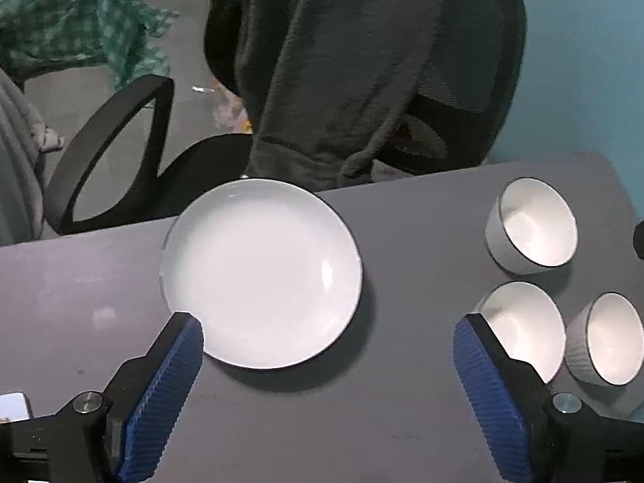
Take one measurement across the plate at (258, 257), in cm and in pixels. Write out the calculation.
Physical span ≈ 16.6 cm
Edges: (201, 196), (324, 349)
Apparent span = √((324 - 201)² + (349 - 196)²) = 196 px
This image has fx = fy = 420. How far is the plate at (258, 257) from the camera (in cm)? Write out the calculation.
Depth = focal length · physical span / apparent span = 420 · 16.6 / 196 = 35.6 cm
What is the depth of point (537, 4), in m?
0.613
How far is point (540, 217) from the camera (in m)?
0.441
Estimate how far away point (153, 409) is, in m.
0.076
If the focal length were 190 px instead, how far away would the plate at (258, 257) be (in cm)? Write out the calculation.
Depth = focal length · physical span / apparent span = 190 · 16.6 / 196 = 16.1 cm
